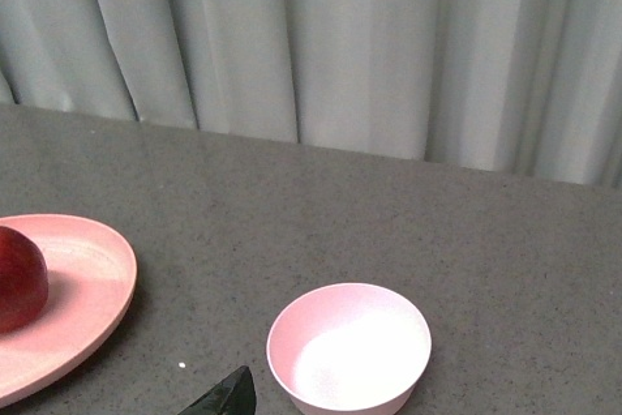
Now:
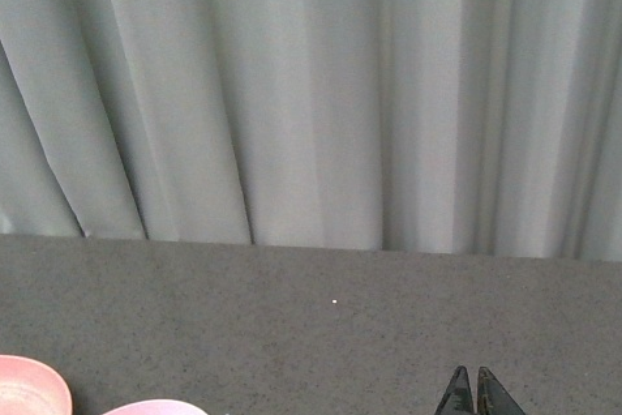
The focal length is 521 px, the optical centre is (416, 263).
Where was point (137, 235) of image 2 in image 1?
[189, 125]
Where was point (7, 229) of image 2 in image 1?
[67, 106]
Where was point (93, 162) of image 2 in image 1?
[152, 45]
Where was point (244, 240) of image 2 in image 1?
[291, 139]
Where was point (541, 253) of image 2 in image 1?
[580, 180]
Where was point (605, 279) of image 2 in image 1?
out of view
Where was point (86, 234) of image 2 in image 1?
[141, 119]
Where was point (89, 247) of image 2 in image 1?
[143, 131]
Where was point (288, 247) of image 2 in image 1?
[334, 149]
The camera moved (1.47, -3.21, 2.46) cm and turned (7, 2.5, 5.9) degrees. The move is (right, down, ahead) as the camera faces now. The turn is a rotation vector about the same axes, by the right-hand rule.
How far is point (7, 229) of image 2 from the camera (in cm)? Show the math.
In image 1: (67, 106)
Lens distortion: too large to triangulate
Depth ~ 70.6 cm
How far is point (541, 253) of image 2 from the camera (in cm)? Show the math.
In image 1: (580, 180)
Lens distortion: small
Without the rotation = (580, 180) rotated by (-7, -2.5, -5.9) degrees = (547, 230)
Parallax in y = 230 - 253 = -23 px
Pixels from centre = 230 - 263 = -33 px
Depth = (focal length * move down - pixels from centre * move ahead) / parallax = (521 * (-3.21) - (-33) * 2.46) / (-23) = (-1672.41 - (-81.18)) / (-23) = -1591.23 / (-23) = 69.2 cm
